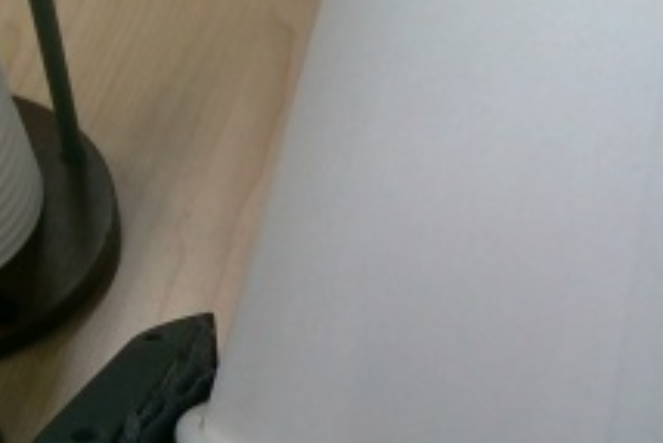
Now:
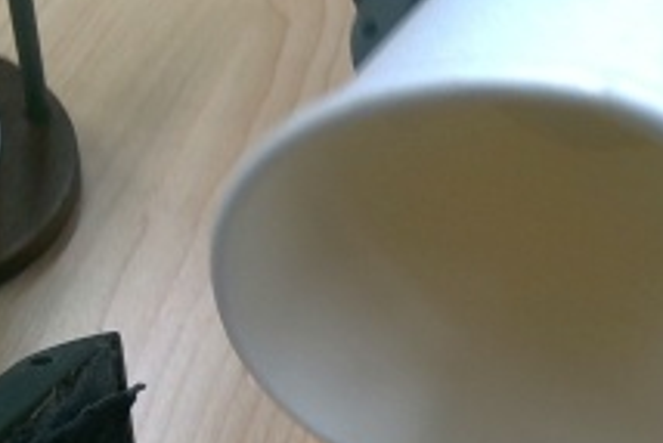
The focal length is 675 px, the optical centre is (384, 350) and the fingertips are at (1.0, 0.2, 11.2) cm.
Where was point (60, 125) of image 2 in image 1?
[95, 165]
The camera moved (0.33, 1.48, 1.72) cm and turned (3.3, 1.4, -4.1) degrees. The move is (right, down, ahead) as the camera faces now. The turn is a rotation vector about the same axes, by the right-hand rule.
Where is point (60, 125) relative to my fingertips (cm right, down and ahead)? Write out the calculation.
In image 1: (95, 165)
Lens distortion: small
Without the rotation = (95, 165) rotated by (-3.3, -1.4, 4.1) degrees = (92, 184)
Parallax in y = 184 − 125 = 59 px
Pixels from centre = 184 − 350 = -166 px
Depth = (focal length × move down − pixels from centre × move ahead) ÷ parallax = (675 × 1.48 − (-166) × 1.72) ÷ 59 = (999 − (-285.52)) ÷ 59 = 1284.52 ÷ 59 = 21.8 cm
Right of the camera = (x − centre x) × depth ÷ focal length = (60 − 384) × 21.8 ÷ 675 = -10.5 cm
Down from the camera = (y − centre y) × depth ÷ focal length = (125 − 350) × 21.8 ÷ 675 = -7.3 cm
Offset = (right, down, depth) − fingertips = (-10.5, -7.3, 21.8) − (1.0, 0.2, 11.2) = (-11.5, -7.5, 10.6) cm
Between the fingers? no
